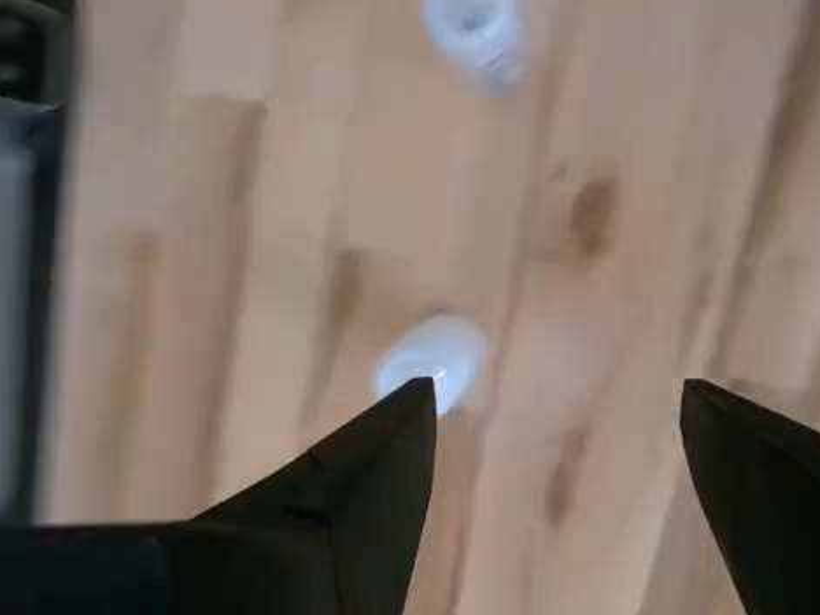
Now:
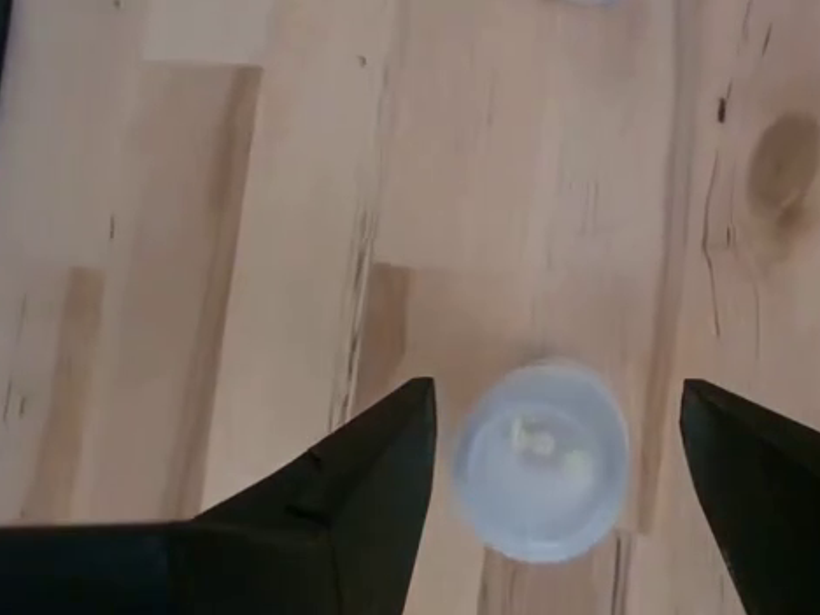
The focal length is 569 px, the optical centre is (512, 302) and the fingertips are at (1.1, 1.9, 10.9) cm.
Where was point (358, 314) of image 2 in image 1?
[327, 280]
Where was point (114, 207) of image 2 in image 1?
[163, 194]
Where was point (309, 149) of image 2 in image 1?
[298, 167]
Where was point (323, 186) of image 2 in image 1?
[307, 193]
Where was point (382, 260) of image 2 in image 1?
[346, 245]
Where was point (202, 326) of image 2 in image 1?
[226, 282]
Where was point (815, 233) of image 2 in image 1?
[604, 256]
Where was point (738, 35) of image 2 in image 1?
[577, 125]
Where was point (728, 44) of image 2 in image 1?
[570, 130]
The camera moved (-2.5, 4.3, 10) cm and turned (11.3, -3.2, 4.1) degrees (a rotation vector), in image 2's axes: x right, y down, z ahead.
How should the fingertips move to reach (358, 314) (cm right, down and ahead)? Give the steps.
Match in image 1: (327, 280)
Lens distortion: small
Corrected for the turn = (327, 280) rotated by (-11.3, 3.2, -4.1) degrees = (362, 405)
Parallax in y = 405 − 314 = 91 px
Pixels from centre = 405 − 302 = 103 px
Depth = (focal length × move down − pixels from centre × move ahead) / parallax = (569 × 4.3 − 103 × 10) / 91 = (2446.7 − 1030) / 91 = 1416.7 / 91 = 15.6 cm
Right of the camera = (x − centre x) × depth / focal length = (358 − 512) × 15.6 / 569 = -4.2 cm
Down from the camera = (y − centre y) × depth / focal length = (314 − 302) × 15.6 / 569 = 0.3 cm
From the fingertips = (right, down, depth) − fingertips = (-4.2, 0.3, 15.6) − (1.1, 1.9, 10.9) = (-5.3, -1.6, 4.7) cm
Between the fingers? no
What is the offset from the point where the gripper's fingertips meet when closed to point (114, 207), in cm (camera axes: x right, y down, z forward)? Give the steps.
Match in image 1: (163, 194)
Lens distortion: small
Corrected for the turn = (163, 194) rotated by (-11.3, 3.2, -4.1) degrees = (207, 332)
Parallax in y = 332 − 207 = 125 px
Pixels from centre = 332 − 302 = 30 px
Depth = (focal length × move down − pixels from centre × move ahead) / parallax = (569 × 4.3 − 30 × 10) / 125 = (2446.7 − 300) / 125 = 2146.7 / 125 = 17.2 cm
Right of the camera ≈ -12.2 cm
Down from the camera ≈ -2.9 cm
From the fingertips = (right, down, depth) − fingertips = (-12.2, -2.9, 17.2) − (1.1, 1.9, 10.9) = (-13.3, -4.8, 6.3) cm
Between the fingers? no
